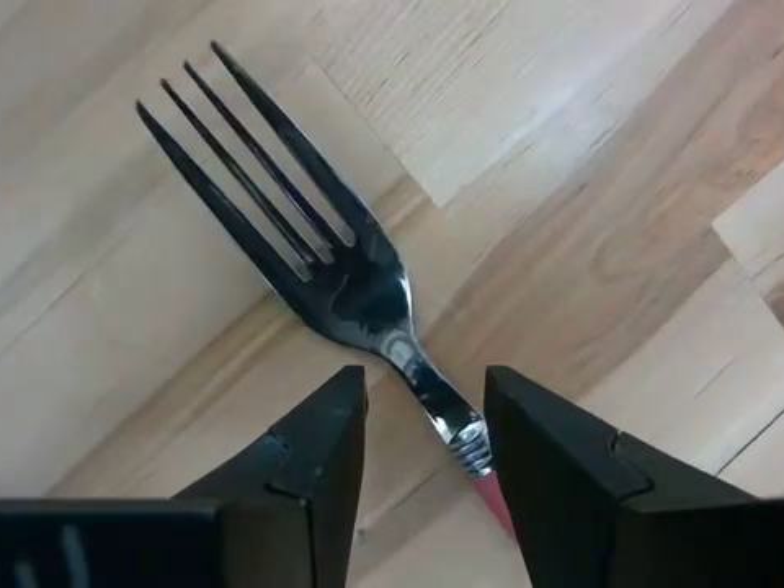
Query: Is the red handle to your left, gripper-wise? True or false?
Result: False
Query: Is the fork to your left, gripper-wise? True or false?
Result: True
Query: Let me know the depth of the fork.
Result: 4.6 inches
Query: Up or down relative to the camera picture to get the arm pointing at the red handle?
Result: Down
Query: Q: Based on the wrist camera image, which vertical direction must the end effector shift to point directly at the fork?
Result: Up
